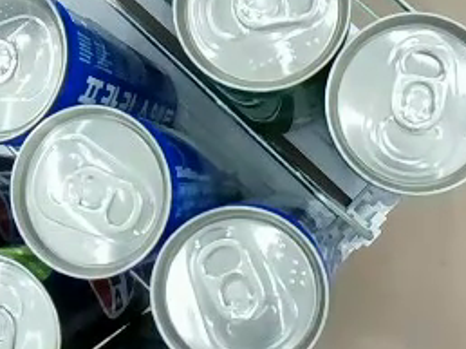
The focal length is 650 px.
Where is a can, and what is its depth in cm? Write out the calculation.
Location: (418, 98)
Opposite edges: (417, 13), (417, 194)
Apparent size = 194 − 13 = 181 px
Real size ≈ 5.1 cm
Distance = focal length × real size ÷ apparent size = 650 × 5.1 ÷ 181 = 18.3 cm
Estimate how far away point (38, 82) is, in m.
0.194
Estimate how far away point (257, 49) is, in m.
0.184
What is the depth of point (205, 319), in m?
0.186
